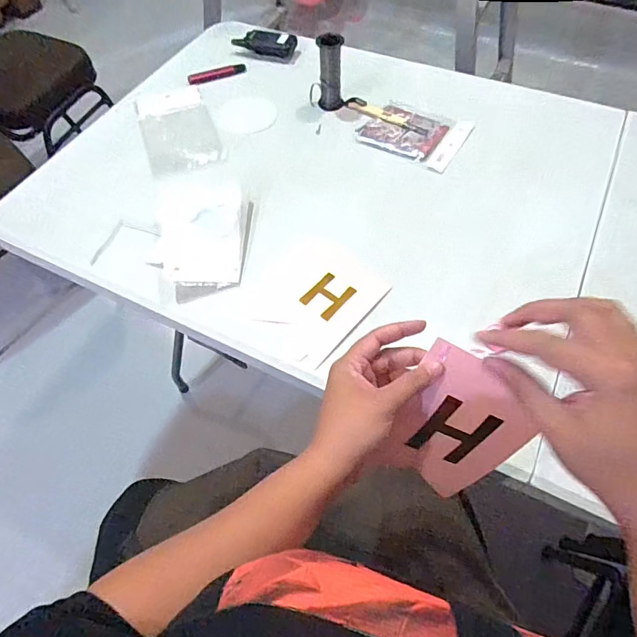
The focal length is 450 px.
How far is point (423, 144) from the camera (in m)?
0.806
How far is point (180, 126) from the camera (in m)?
0.827
